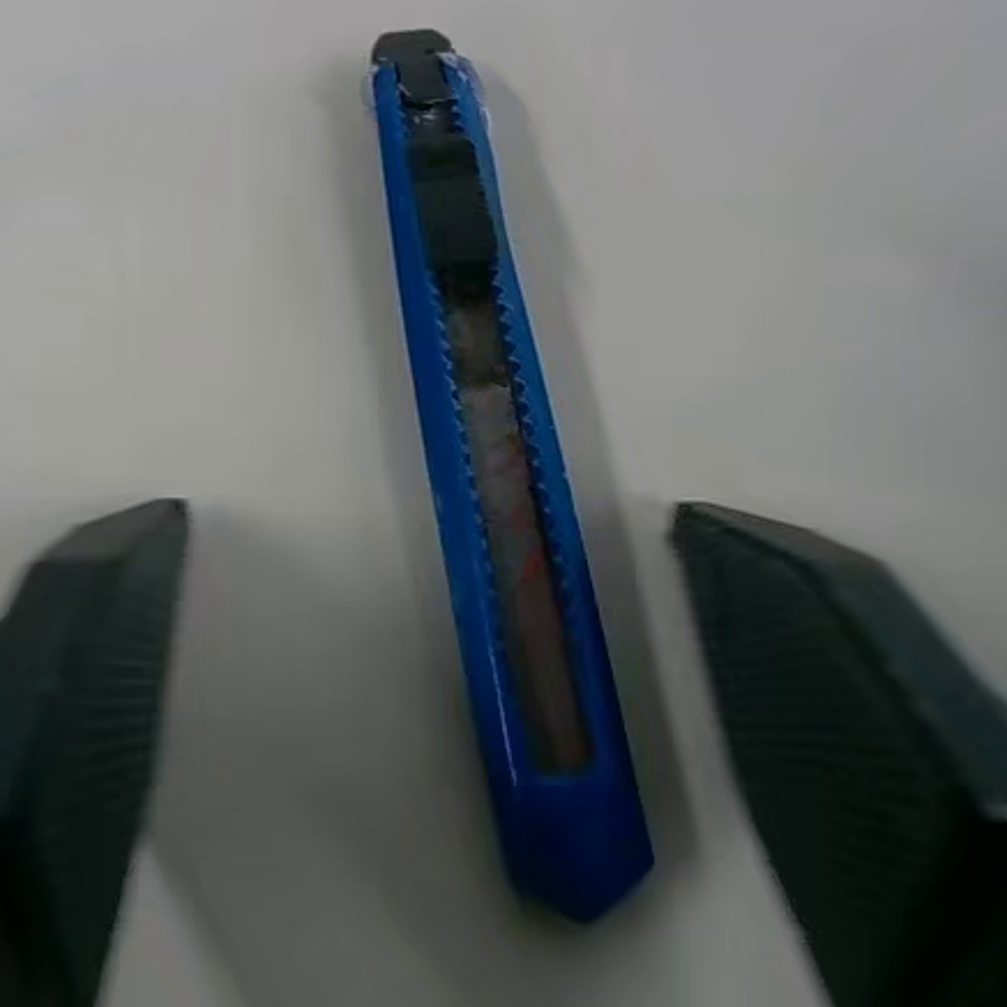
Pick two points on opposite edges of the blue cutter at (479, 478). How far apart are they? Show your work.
Actual size ≈ 1.5 cm
Opposite edges: (431, 489), (561, 460)
Apparent size = √((561 - 431)² + (489 - 460)²) = 133 px
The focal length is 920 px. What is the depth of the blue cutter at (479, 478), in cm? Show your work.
Depth = focal length × actual size / apparent size = 920 × 1.5 / 133 = 10.4 cm
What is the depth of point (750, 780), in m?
0.086
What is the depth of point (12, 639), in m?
0.070
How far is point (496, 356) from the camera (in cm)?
11.1
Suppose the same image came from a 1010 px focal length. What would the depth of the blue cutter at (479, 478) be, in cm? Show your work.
Depth = focal length × actual size / apparent size = 1010 × 1.5 / 133 = 11.4 cm
